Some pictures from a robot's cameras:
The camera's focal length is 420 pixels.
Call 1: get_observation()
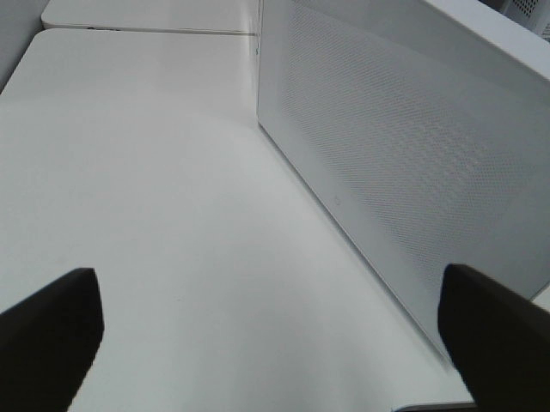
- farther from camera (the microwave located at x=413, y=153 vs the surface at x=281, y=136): The surface at x=281, y=136.
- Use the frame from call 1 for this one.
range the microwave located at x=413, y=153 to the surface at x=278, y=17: 20.2cm.
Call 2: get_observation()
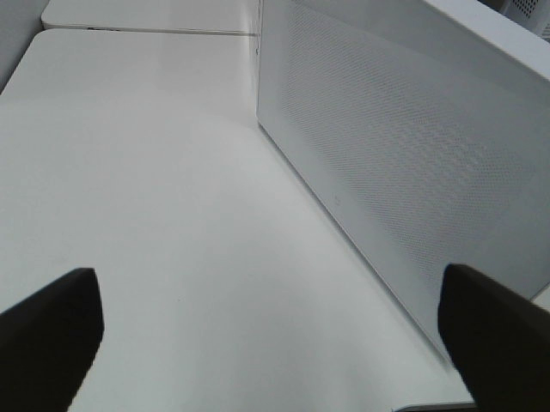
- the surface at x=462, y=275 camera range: 11.0cm.
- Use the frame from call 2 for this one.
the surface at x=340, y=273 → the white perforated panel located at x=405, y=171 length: 13.0cm.
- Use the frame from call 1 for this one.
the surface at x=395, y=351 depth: 35.8cm.
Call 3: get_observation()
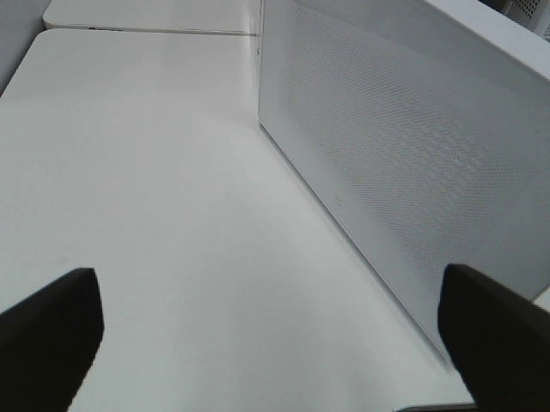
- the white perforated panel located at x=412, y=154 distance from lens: 31.0cm.
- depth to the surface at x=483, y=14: 24.8cm.
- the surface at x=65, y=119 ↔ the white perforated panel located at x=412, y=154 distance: 43.1cm.
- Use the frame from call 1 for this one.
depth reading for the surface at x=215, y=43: 66.8cm.
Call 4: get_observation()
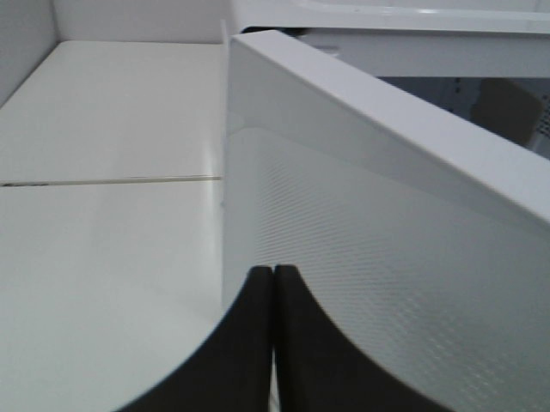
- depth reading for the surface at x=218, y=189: 53.1cm.
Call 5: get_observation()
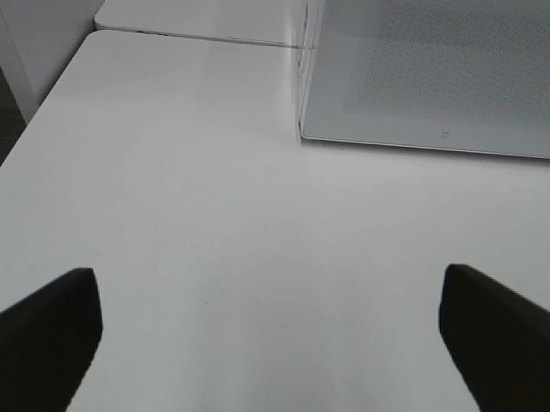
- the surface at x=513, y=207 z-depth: 47.4cm.
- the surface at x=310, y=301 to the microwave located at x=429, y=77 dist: 25.5cm.
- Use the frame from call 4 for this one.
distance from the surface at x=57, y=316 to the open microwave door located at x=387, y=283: 32.3cm.
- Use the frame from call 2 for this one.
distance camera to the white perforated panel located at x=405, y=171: 32.3cm.
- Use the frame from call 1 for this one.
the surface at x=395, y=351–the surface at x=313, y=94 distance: 23.9cm.
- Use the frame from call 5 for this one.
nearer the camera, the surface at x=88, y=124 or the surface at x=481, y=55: The surface at x=481, y=55.
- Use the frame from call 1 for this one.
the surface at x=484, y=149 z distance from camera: 25.4cm.
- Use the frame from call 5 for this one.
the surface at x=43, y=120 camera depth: 52.9cm.
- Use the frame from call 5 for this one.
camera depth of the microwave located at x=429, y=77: 43.5cm.
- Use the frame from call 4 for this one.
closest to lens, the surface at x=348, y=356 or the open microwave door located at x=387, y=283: The surface at x=348, y=356.
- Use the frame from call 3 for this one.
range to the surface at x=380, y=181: 35.5cm.
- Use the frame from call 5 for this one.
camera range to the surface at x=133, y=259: 40.9cm.
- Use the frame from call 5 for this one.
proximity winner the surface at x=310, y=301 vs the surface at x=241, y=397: The surface at x=241, y=397.
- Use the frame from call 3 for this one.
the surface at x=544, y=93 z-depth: 21.2cm.
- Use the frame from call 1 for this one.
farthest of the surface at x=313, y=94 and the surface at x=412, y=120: The surface at x=313, y=94.
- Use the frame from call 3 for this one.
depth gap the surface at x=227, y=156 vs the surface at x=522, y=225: 25.6cm.
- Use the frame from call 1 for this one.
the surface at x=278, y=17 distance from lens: 41.5cm.
